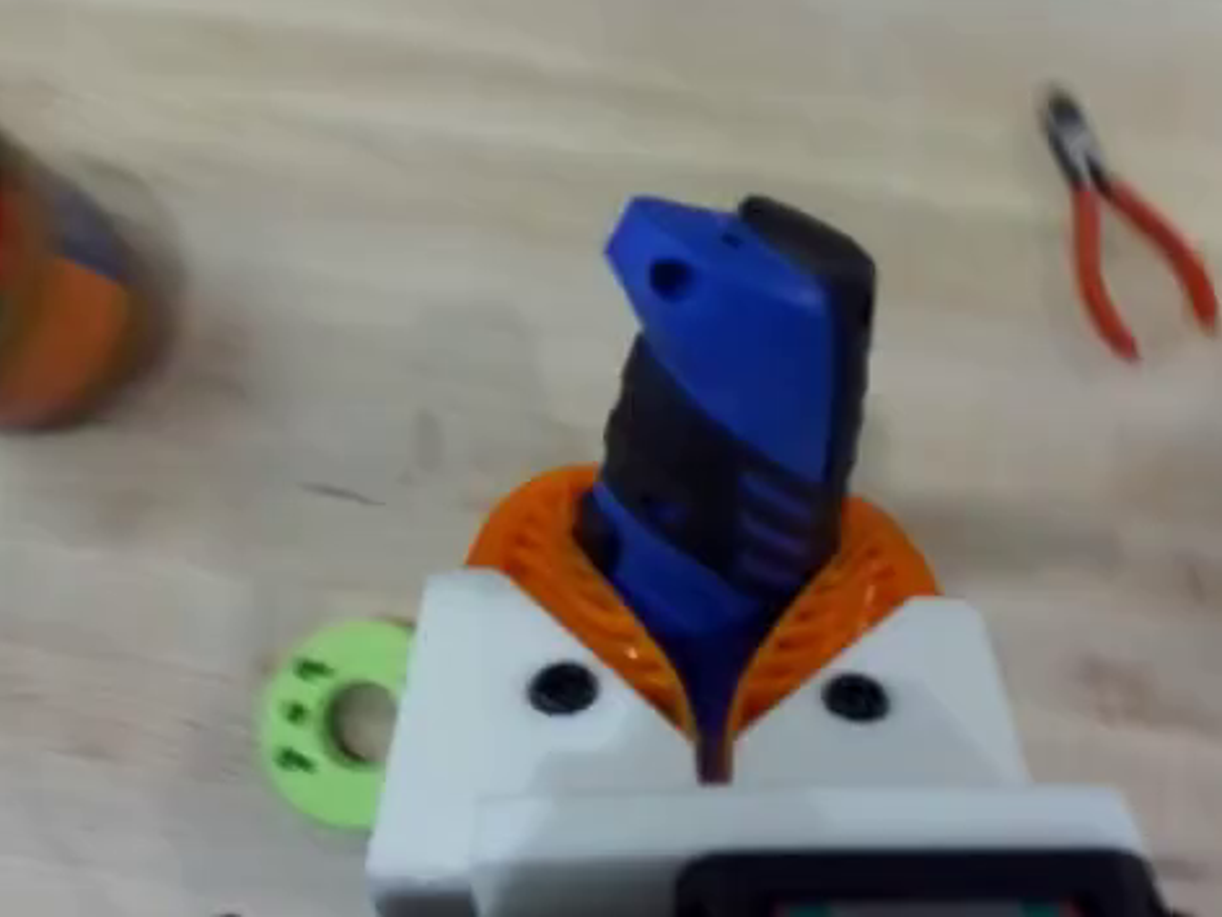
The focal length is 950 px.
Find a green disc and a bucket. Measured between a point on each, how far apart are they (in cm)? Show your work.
Green disc: at (350, 659), depth ≈ 42.0 cm
Bucket: at (40, 356), depth ≈ 39.6 cm
Gap across the image ≈ 18.0 cm
Depth gap = 42.0 - 39.6 = 2.4 cm
Straight-line distance = sqrt(gap across the image^2 + depth gap^2) = sqrt(18.0^2 + 2.4^2) = 18.2 cm
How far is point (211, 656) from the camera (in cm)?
44.1
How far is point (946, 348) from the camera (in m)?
0.463
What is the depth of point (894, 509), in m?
0.451
